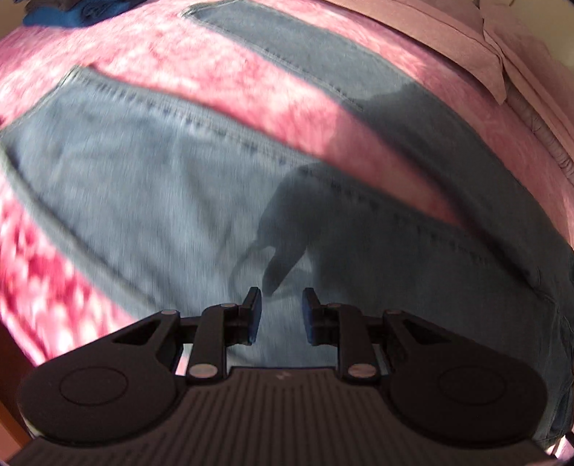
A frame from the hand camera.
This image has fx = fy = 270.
I need to know if the spot at pixel (443, 357) is closer than 0.025 m to the camera. Answer yes or no. Answer: no
Looking at this photo, would you say the spot at pixel (504, 211) is nearer to the camera than the spot at pixel (277, 216)? Answer yes or no. Answer: no
distance camera the spot at pixel (133, 206) Answer: By my estimate, the spot at pixel (133, 206) is 0.18 m from the camera.
